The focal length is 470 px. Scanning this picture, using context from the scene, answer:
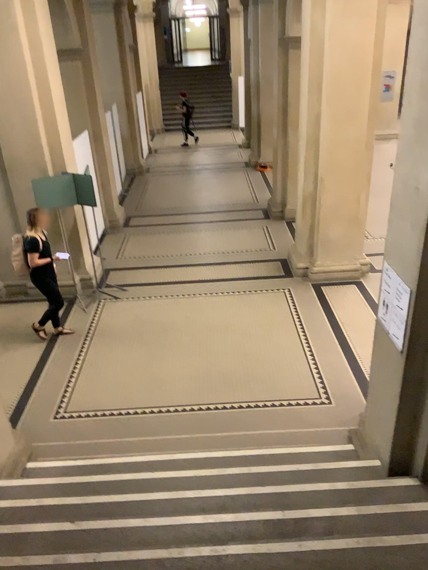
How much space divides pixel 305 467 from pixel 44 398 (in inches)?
109

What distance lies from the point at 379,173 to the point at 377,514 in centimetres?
208

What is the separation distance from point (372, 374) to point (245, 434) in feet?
4.61

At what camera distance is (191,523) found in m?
2.79

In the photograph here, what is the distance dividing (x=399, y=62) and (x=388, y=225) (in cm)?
96

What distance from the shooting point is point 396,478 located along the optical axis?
10.6 ft

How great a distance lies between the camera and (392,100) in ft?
9.27

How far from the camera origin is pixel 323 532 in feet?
8.71

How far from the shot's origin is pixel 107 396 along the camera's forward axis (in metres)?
4.89

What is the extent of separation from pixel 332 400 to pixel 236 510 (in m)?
1.99

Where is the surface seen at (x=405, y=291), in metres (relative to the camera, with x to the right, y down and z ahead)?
(1.20, 0.08, 2.94)

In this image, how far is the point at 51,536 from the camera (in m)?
2.70

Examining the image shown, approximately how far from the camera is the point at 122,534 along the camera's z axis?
272 centimetres

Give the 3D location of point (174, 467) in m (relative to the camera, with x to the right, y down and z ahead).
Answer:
(-0.30, 1.44, 3.60)

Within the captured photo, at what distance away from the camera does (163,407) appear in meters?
4.69

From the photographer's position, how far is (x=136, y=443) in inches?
165

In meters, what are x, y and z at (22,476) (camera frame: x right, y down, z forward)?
(-1.44, 1.49, 3.58)
